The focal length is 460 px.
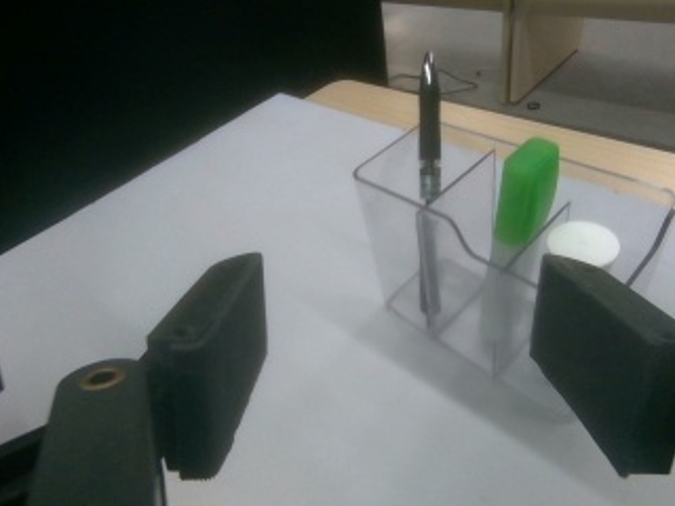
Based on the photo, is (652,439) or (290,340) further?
(290,340)

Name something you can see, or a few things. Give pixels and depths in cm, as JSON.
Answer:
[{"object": "black pen", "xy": [427, 180], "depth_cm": 24.6}]

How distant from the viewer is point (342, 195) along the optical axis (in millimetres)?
389

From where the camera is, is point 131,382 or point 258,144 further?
point 258,144

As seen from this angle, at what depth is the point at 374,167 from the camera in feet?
0.768

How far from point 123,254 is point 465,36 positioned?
2.334 metres

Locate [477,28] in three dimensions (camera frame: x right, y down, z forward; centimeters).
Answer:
(72.4, -115.8, 232.3)

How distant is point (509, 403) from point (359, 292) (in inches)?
4.60

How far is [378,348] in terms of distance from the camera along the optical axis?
0.271m

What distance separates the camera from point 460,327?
0.765 ft

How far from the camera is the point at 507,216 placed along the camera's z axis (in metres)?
0.185

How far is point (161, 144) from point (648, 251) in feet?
3.392

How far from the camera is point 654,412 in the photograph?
67 millimetres

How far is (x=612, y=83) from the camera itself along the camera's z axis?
1724 mm

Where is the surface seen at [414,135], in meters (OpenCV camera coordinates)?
(0.042, -0.063, 0.246)

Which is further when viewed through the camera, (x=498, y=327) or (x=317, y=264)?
(x=317, y=264)

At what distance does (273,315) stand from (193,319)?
237mm

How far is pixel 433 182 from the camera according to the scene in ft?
0.805
